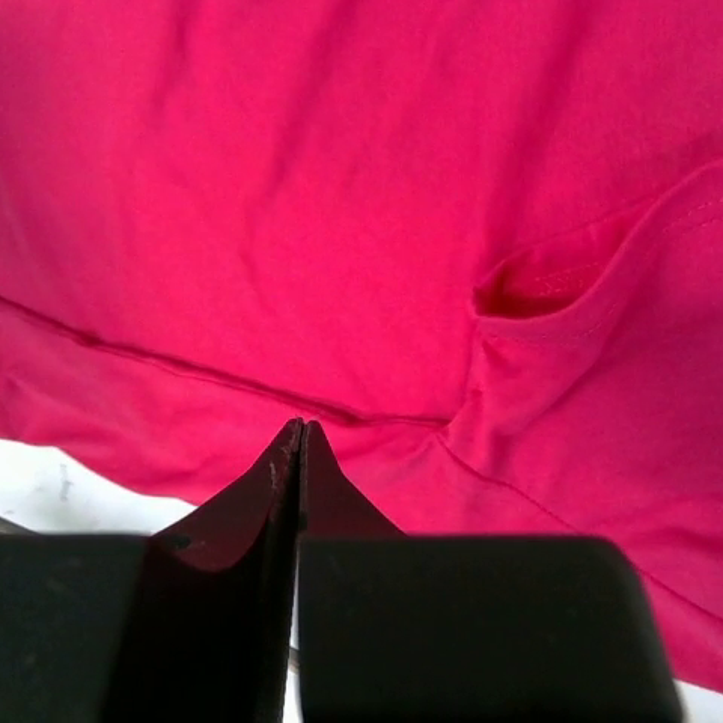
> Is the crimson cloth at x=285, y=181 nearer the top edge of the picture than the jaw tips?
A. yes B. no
A.
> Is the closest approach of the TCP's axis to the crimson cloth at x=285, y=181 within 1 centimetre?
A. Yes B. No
B.
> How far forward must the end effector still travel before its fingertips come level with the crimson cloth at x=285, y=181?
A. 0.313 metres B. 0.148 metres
B.
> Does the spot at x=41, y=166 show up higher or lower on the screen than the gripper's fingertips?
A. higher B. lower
A.
